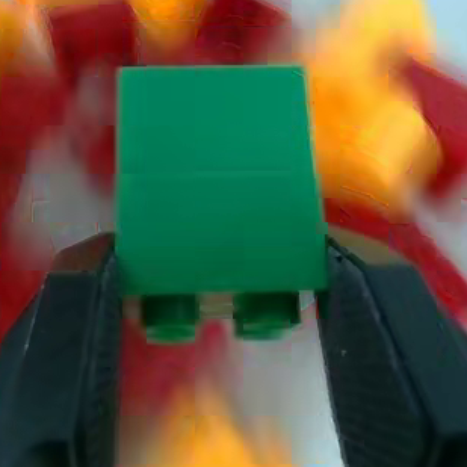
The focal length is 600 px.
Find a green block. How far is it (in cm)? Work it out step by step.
Position in the image: (216, 182)
Edges: (115, 204), (322, 204)
Size in pixels = 322 − 115 = 207 px
True size ≈ 3.1 cm
Distance from the camera = focal length × true size / size in pixels = 600 × 3.1 / 207 = 9.0 cm
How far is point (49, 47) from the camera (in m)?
0.198
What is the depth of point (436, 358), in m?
0.063
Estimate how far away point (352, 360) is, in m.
0.076
